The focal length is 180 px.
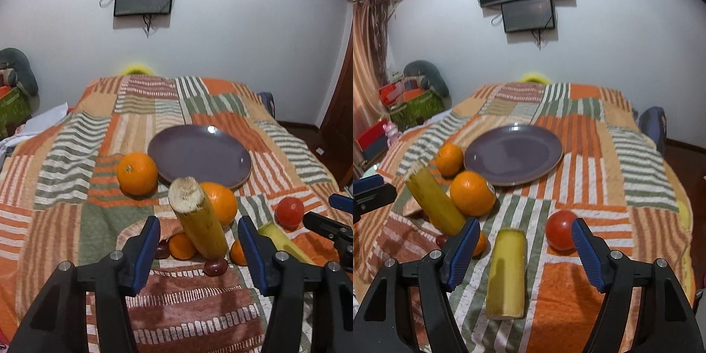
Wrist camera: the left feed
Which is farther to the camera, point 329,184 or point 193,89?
point 193,89

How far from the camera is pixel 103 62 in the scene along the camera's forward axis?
1123 millimetres

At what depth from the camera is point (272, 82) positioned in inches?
54.78

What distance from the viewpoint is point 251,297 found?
152 mm

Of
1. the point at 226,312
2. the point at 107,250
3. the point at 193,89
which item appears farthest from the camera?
the point at 193,89

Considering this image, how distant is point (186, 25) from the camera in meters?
1.01

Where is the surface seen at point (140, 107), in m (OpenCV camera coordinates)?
(-0.111, -0.199, 0.508)

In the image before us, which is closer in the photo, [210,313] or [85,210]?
[210,313]

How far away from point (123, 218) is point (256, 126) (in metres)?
0.43

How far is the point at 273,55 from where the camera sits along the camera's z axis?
1.20 metres

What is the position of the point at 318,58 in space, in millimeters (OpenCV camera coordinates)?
(1421, -1235, 1166)

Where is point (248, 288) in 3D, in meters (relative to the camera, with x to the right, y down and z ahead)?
(0.075, 0.124, 0.164)

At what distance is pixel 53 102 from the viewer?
122.8 centimetres

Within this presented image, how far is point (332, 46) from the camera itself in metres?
1.03

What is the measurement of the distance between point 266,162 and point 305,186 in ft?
0.33

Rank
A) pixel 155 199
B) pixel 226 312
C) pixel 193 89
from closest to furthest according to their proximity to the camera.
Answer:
pixel 226 312, pixel 155 199, pixel 193 89

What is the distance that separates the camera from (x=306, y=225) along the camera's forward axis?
0.469ft

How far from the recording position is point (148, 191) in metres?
0.27

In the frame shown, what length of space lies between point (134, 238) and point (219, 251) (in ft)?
0.42

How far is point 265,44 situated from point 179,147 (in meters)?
1.48

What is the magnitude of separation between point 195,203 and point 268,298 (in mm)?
137

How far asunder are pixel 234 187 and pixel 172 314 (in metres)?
0.22

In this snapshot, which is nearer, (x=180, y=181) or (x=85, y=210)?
(x=180, y=181)
